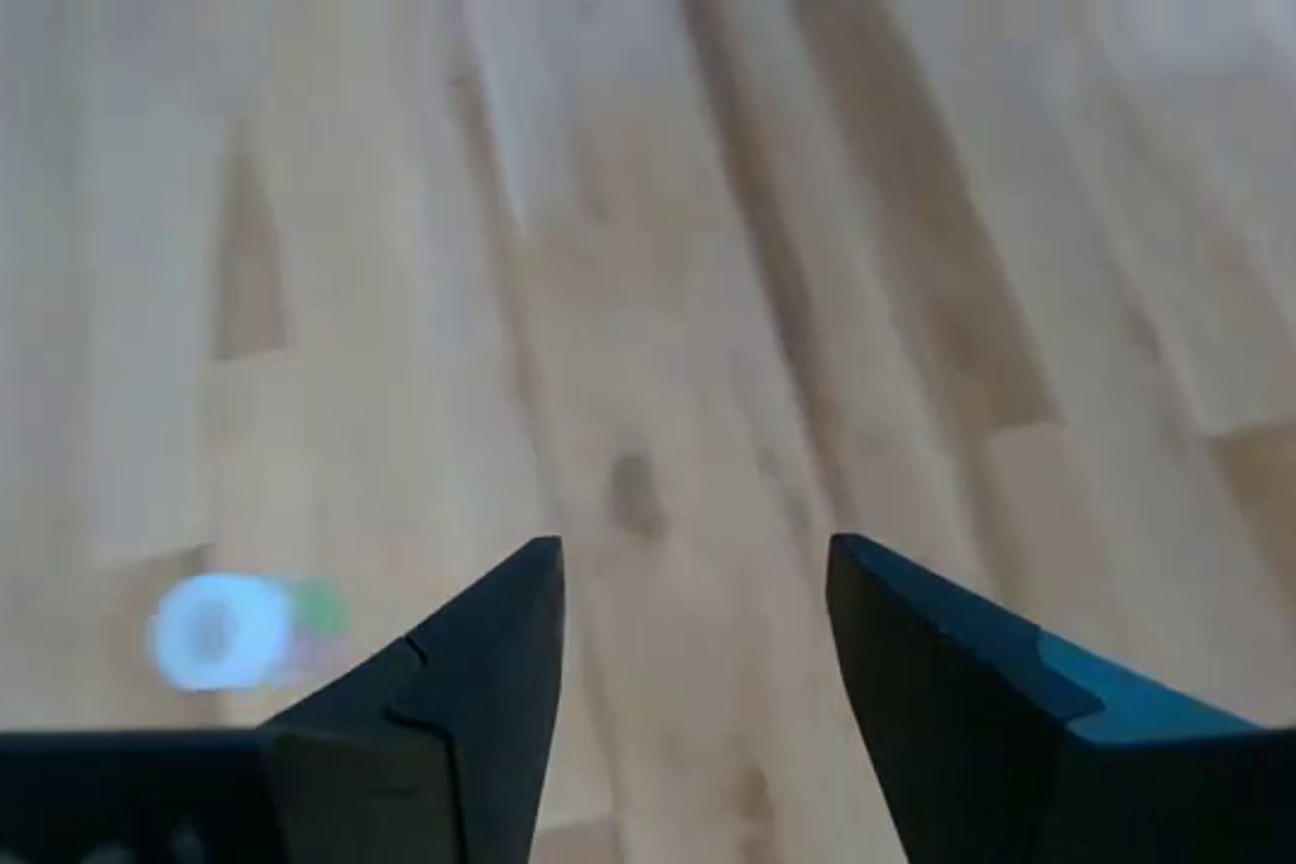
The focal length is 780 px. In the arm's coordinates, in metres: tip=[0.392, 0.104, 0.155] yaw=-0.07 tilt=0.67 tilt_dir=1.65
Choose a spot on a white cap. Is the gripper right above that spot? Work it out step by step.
White cap: at (222, 625)
Where the gripper would land: (720, 628)
Error right in the picture ≈ -0.139 m
Error up in the picture ≈ -0.002 m
Picture right, in the arm's axes = (cos(yaw), sin(yaw)) = (cos(-0.07), sin(-0.07)) = (0.998, -0.070)
Picture up, in the arm's axes = (-sin(yaw), cos(yaw)) = (0.070, 0.998)
Move = error right × picture right + error up × picture up = -0.139 × (0.998, -0.070) + (-0.002) × (0.070, 0.998) = (-0.139, 0.008) m
Target = tip + move = (0.392, 0.104) + (-0.139, 0.008) = (0.253, 0.112) m
Distance to move = √((-0.139)² + 0.008²) = 0.139 m
Lined up (within 0.02 m)? 0.139 ≥ 0.02, so no
